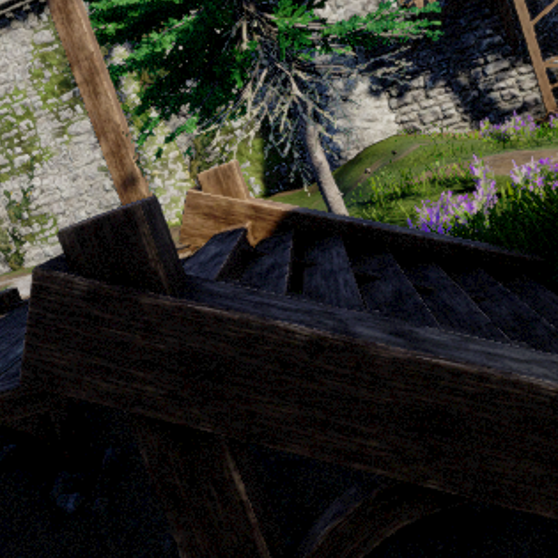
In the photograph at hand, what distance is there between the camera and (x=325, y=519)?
260 cm

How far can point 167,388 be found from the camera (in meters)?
2.28

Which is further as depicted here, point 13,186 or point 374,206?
point 13,186

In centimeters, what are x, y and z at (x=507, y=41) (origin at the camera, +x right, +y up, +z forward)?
(926, 982, 2352)

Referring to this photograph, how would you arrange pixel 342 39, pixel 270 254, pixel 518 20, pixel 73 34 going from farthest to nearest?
pixel 518 20 > pixel 342 39 > pixel 73 34 > pixel 270 254

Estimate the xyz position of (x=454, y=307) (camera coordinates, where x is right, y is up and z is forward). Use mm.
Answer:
(1118, -163, 3911)

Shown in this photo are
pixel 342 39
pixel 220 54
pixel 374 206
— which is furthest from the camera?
pixel 374 206

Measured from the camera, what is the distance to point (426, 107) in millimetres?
24420

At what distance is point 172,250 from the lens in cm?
240

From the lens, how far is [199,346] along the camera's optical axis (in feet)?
7.30

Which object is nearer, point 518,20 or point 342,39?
point 342,39

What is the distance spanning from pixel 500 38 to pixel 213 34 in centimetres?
1864

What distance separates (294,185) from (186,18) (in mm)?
21224

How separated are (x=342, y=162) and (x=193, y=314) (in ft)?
76.8

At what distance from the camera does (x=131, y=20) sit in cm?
795

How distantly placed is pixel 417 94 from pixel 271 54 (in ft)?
57.6

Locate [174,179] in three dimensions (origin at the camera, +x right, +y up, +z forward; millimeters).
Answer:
(-5345, 5031, 27742)

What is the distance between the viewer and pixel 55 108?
2794 centimetres

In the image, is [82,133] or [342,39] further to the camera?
[82,133]

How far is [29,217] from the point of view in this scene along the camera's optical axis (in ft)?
96.8

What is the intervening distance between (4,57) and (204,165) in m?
12.2

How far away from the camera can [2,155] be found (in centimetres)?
2868

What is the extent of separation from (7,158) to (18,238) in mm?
4416
